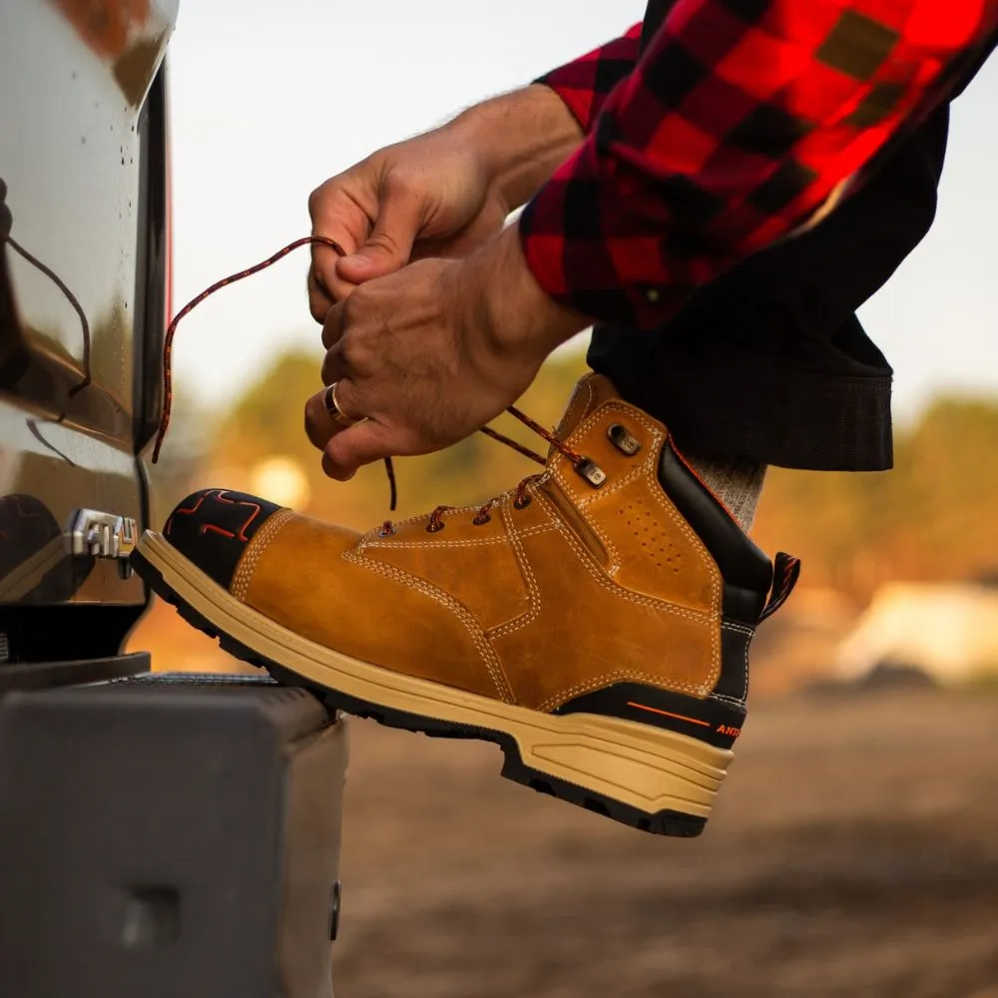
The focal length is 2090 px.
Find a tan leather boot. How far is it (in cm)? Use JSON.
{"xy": [513, 615], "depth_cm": 101.0}
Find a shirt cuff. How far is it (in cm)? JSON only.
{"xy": [594, 76], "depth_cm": 114.9}
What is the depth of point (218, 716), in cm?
81.8
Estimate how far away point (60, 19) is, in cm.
86.7
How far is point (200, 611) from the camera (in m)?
1.00
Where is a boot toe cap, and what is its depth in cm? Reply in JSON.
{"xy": [217, 529], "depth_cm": 102.0}
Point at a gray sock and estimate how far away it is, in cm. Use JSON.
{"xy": [733, 484], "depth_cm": 101.9}
